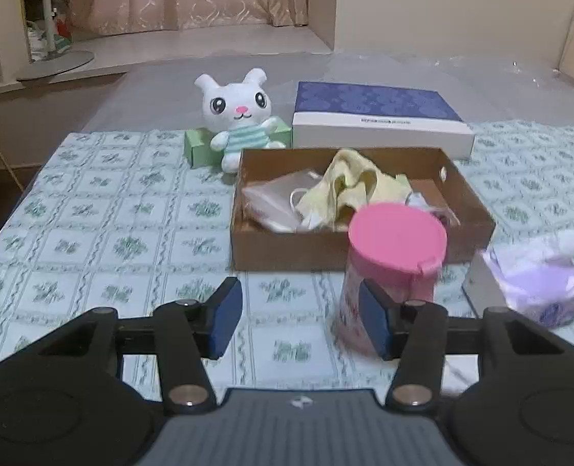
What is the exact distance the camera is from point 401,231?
13.19 inches

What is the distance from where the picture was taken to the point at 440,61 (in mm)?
1291

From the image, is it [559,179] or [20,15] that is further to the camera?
[20,15]

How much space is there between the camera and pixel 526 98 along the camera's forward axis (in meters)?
1.036

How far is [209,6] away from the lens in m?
1.833

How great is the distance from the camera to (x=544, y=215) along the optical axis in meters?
0.554

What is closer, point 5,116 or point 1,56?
point 1,56

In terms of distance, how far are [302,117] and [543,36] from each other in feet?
5.143

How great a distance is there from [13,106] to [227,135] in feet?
4.488

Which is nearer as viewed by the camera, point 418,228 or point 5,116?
point 418,228

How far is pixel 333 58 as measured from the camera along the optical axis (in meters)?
1.242

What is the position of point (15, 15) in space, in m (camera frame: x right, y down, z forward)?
(-1.277, -0.952, 1.205)

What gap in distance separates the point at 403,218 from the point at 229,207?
30.4 cm

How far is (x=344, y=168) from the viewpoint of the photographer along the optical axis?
1.694 ft

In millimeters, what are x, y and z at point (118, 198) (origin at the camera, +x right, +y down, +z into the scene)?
(-278, -51, 583)

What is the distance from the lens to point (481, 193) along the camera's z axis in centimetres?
60.6

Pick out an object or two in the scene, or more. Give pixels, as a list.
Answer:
- box (337, 252)

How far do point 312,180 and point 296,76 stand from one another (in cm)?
61.1
